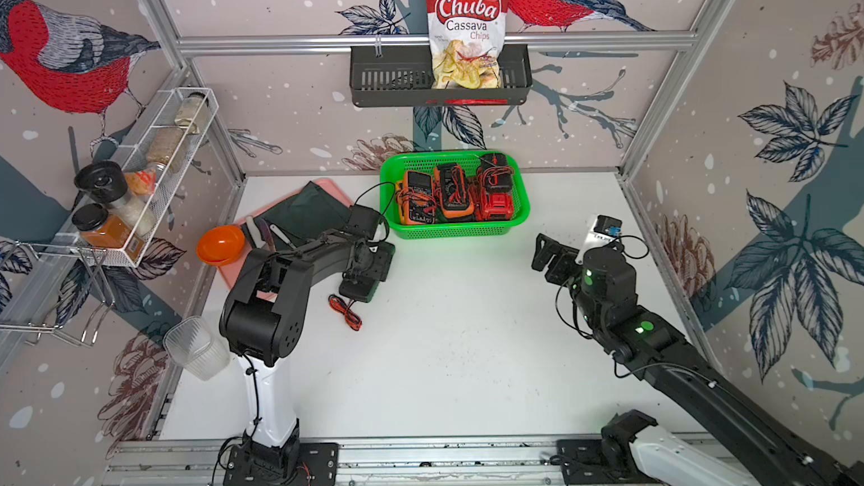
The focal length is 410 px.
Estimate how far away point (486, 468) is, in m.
0.760
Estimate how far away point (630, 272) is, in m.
0.565
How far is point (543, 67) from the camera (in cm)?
105.2
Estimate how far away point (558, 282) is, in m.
0.718
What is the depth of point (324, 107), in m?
1.127
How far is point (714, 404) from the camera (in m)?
0.475
